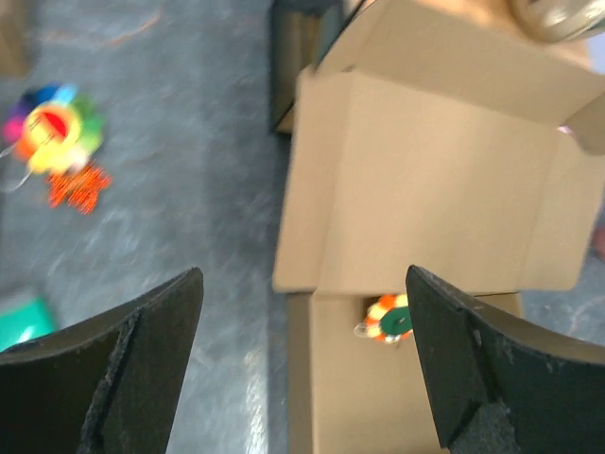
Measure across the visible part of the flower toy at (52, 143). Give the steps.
Actual size ≈ 9.6 cm
Edges: (46, 86), (59, 203)
Size in pixels = √((59 - 46)² + (203 - 86)²) = 118 px
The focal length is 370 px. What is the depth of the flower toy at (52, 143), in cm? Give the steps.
Depth = focal length × actual size / size in pixels = 370 × 9.6 / 118 = 30.1 cm
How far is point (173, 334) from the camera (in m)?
0.12
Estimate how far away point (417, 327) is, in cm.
13.4
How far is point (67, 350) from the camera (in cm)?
6.9
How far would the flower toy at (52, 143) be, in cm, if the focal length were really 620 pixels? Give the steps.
Depth = focal length × actual size / size in pixels = 620 × 9.6 / 118 = 50.4 cm
